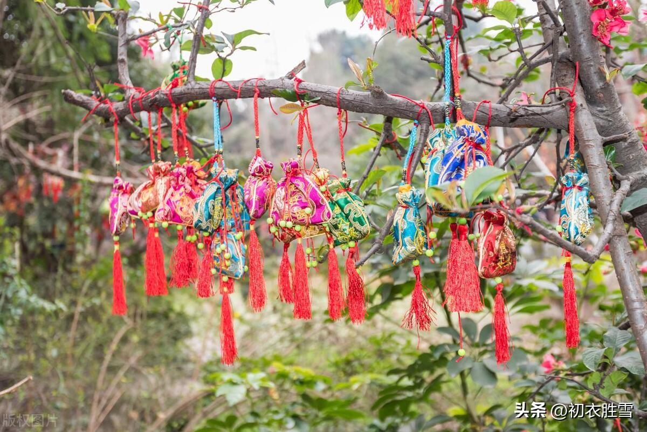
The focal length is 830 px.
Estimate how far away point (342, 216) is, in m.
0.92
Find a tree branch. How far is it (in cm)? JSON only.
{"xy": [327, 97], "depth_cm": 95.7}
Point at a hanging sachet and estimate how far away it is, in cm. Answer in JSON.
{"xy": [572, 215], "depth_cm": 90.4}
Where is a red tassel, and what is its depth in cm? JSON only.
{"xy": [569, 304], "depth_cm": 90.3}
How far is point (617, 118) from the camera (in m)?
0.95
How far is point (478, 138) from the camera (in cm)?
87.9
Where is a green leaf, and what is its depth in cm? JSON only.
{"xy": [240, 36], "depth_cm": 104.0}
